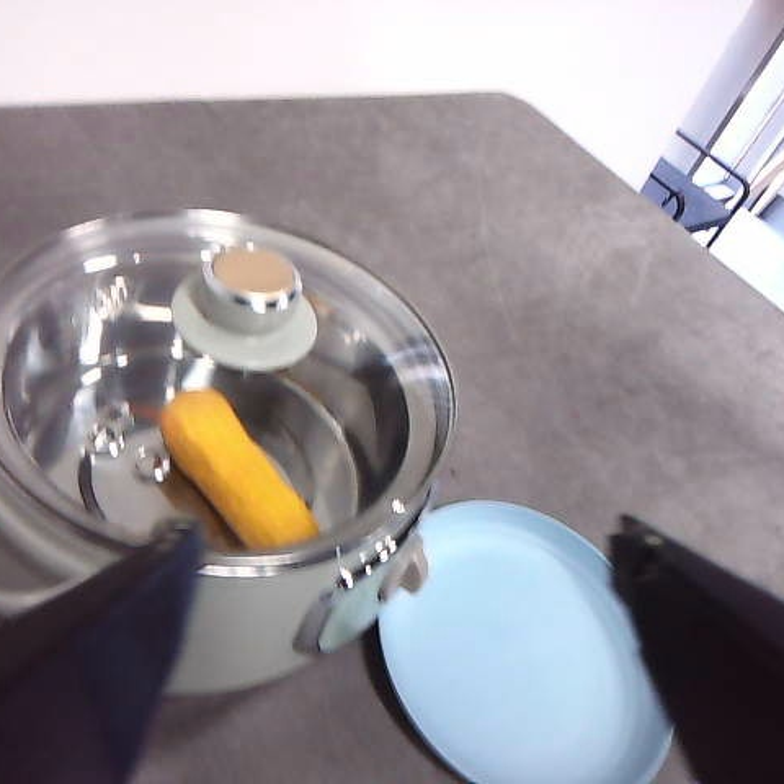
### my fingertips and the lid near (334,374): how far apart? Give it in mm. Tell me briefly.
347mm in a straight line.

